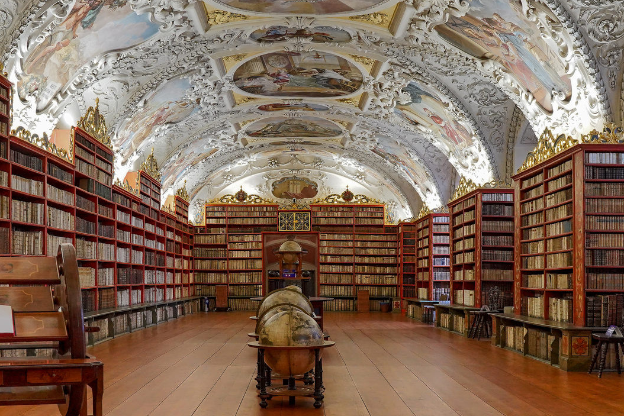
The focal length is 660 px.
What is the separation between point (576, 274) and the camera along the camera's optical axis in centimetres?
1024

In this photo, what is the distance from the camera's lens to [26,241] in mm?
10147

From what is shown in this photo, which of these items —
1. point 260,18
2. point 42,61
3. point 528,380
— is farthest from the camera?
point 260,18

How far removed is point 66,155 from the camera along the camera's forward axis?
39.8ft

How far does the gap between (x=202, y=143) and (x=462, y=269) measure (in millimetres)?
9421

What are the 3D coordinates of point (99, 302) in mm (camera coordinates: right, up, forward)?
(-4586, -2041, 14025)

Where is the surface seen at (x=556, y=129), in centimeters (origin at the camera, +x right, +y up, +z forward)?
(423, 136, 1158)

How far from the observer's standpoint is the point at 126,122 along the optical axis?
1529 centimetres

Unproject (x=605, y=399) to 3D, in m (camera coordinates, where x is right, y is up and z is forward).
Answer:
(3.23, -2.10, 7.27)

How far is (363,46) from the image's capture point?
13945mm

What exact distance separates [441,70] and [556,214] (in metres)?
4.39

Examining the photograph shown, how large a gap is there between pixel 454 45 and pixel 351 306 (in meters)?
15.5

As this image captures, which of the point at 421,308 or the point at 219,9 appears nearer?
the point at 219,9

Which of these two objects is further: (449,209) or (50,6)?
(449,209)

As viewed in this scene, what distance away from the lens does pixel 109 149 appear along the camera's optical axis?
14736mm

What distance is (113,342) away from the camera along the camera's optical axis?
43.2 ft

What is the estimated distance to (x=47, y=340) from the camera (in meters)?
3.75

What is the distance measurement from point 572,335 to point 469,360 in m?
1.74

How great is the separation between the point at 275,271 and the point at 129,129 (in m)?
10.2

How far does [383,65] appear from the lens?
14782 mm

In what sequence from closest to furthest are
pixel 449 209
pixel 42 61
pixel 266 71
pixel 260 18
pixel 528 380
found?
pixel 528 380 → pixel 42 61 → pixel 260 18 → pixel 266 71 → pixel 449 209

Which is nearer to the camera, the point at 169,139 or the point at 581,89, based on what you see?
the point at 581,89

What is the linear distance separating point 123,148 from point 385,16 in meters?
7.40
